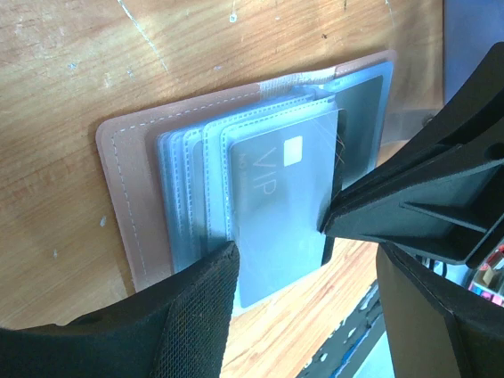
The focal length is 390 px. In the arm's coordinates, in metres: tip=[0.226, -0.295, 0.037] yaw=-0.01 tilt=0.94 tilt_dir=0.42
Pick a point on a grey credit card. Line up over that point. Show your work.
Grey credit card: at (277, 200)
Where the gripper would land: (269, 226)
Offset right in the picture ≈ 0.005 m
Offset up in the picture ≈ 0.011 m
Picture right, in the arm's axes = (cos(yaw), sin(yaw)) = (cos(-0.01), sin(-0.01)) = (1.000, -0.010)
Picture up, in the arm's axes = (-sin(yaw), cos(yaw)) = (0.010, 1.000)
Move = offset right × picture right + offset up × picture up = 0.005 × (1.000, -0.010) + 0.011 × (0.010, 1.000) = (0.005, 0.011) m
Goal = tip + move = (0.226, -0.295) + (0.005, 0.011) = (0.231, -0.284) m
Distance to move = √(0.005² + 0.011²) = 0.012 m
Already lined up (within 0.02 m)? 0.012 < 0.02, so yes
